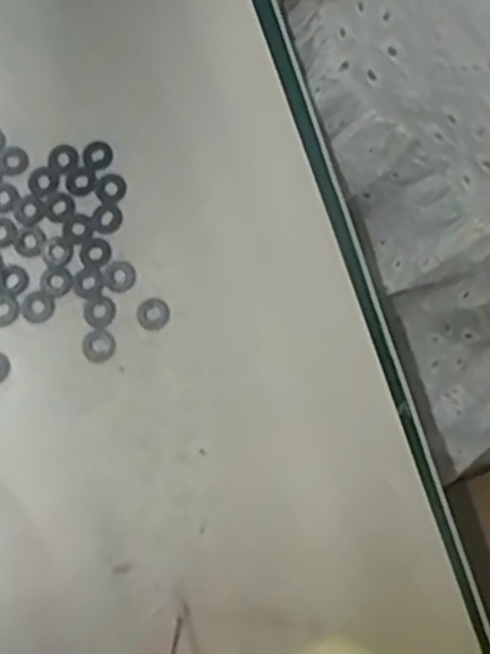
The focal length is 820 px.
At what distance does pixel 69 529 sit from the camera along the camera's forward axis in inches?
10.23

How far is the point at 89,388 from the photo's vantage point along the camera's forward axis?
268 millimetres

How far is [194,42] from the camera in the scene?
28.7 cm

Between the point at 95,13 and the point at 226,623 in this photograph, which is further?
the point at 95,13

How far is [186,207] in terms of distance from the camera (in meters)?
0.273

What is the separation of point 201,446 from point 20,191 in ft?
0.347

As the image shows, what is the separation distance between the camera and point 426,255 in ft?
1.083

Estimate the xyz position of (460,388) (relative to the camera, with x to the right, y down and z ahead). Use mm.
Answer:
(97, 27, 373)

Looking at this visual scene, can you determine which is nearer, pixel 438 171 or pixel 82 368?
pixel 82 368

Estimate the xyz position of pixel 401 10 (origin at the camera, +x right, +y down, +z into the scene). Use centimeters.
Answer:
(5.4, -10.8, 26.8)

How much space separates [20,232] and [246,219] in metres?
0.077

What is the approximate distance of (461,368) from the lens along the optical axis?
379mm

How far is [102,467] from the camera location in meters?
0.264

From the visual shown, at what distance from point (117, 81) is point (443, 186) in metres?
0.128

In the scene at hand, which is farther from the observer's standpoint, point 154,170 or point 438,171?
point 438,171

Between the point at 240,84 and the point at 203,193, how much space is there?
4.3cm

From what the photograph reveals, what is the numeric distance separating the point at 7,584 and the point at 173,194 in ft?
0.430

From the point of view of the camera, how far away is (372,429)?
0.879 feet

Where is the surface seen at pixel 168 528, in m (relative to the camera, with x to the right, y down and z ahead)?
(-0.023, 0.061, 0.261)

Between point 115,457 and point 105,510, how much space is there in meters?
0.016

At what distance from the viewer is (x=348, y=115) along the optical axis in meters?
0.315
